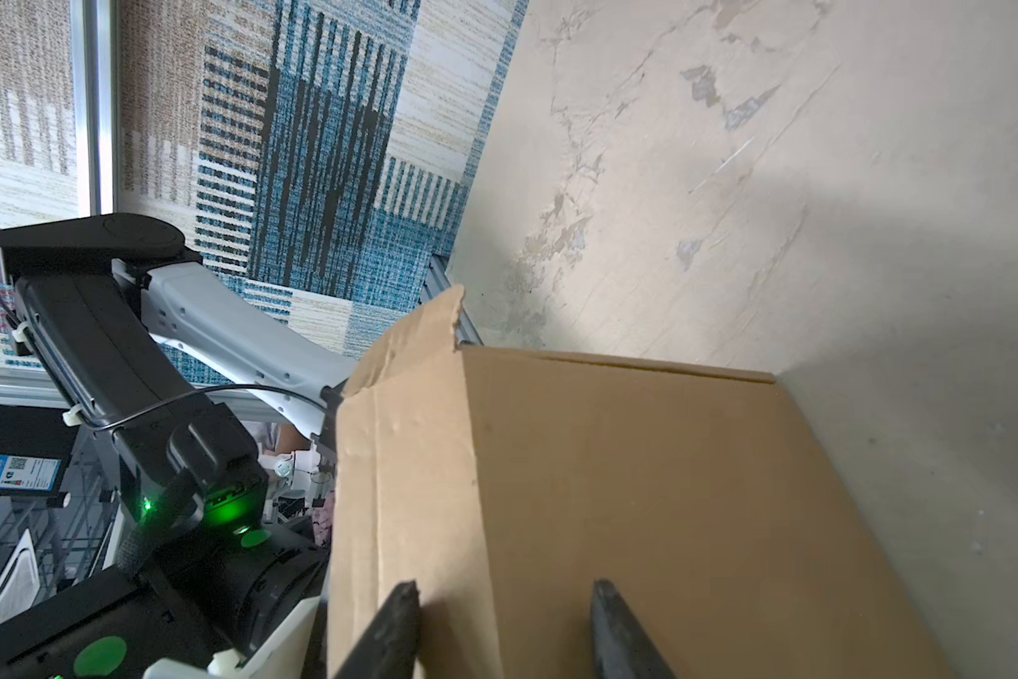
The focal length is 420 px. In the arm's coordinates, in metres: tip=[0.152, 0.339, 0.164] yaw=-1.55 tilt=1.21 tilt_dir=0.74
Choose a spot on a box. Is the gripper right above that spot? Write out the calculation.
Box: at (455, 480)
Spot straight below the gripper: (500, 609)
Offset right in the image ≈ 0.003 m
Offset up in the image ≈ 0.026 m
Image right, in the arm's axes = (cos(yaw), sin(yaw)) = (cos(-1.55), sin(-1.55)) = (0.021, -1.000)
Image up, in the arm's axes = (-sin(yaw), cos(yaw)) = (1.000, 0.021)
Move = offset right * image right + offset up * image up = 0.003 * (0.021, -1.000) + 0.026 * (1.000, 0.021) = (0.026, -0.002) m
Goal = tip + move = (0.152, 0.339) + (0.026, -0.002) = (0.178, 0.337) m
Length of the move = sqrt(0.026^2 + (-0.002)^2) = 0.026 m
Lined up (within 0.02 m)? 0.026 >= 0.02, so no
